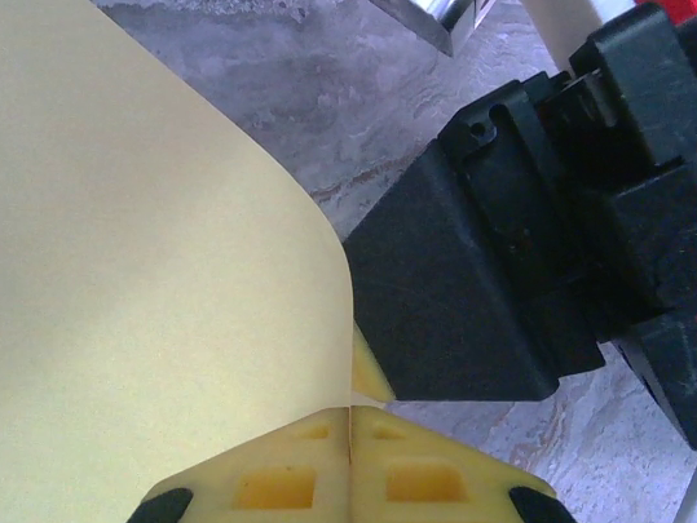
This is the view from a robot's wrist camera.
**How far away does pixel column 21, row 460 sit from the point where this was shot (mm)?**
About 118 millimetres.

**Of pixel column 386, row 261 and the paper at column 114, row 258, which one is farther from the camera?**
Farther: the paper at column 114, row 258

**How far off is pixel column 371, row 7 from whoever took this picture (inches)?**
Depth: 7.0 inches.

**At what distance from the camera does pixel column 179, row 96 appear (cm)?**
14.2 centimetres or so.

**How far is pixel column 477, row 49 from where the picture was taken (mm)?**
About 200 millimetres.

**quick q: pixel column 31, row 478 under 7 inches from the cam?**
Yes

